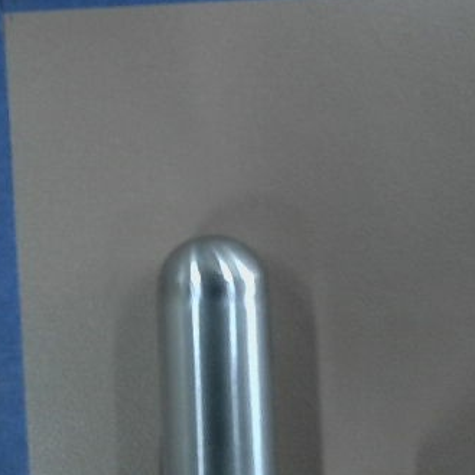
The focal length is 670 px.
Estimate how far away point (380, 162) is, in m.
0.158
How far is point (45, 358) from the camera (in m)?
0.158
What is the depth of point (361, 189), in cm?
15.8
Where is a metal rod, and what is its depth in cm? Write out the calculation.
Pixel: (218, 467)
Opposite edges: (163, 382), (268, 380)
Span in pixels = sqrt((268 - 163)^2 + (382 - 380)^2) = 105 px
Actual span: about 2.4 cm
Distance = focal length * actual span / span in pixels = 670 * 2.4 / 105 = 15.3 cm
